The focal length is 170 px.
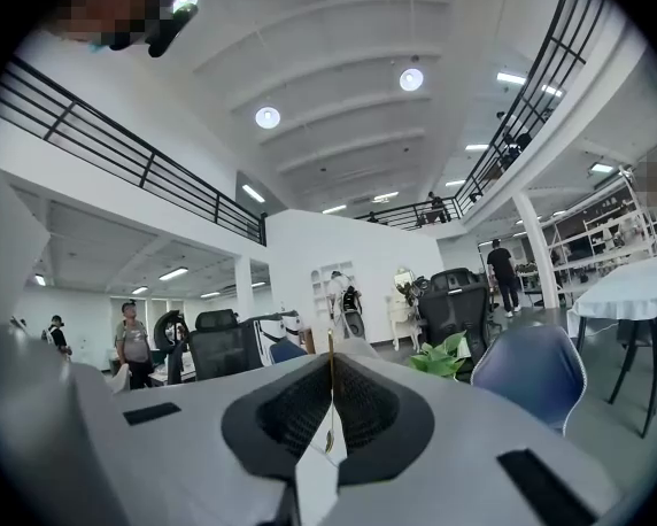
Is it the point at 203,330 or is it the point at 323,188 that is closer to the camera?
the point at 203,330

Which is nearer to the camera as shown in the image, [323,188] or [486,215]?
[486,215]

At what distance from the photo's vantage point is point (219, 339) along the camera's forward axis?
1.190 metres

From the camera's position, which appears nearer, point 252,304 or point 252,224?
point 252,304

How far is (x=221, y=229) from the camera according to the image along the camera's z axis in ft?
9.664

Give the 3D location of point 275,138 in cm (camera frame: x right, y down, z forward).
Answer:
(-164.4, -380.3, 459.4)

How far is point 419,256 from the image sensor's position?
129.38 inches

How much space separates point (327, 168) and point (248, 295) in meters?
5.267

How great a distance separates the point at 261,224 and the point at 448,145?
594.4 cm

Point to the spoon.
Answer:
(331, 383)

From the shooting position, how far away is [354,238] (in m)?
3.693

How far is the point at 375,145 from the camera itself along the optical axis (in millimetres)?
5259

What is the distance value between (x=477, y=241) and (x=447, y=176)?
3021mm

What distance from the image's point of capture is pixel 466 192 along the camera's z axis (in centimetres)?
417.7

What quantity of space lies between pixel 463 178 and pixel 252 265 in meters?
8.787

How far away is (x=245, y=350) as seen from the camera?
1.215 m

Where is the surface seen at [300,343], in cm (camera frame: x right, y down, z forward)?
(-54.0, 152.0, 305.4)

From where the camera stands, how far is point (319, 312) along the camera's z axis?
11.397 ft
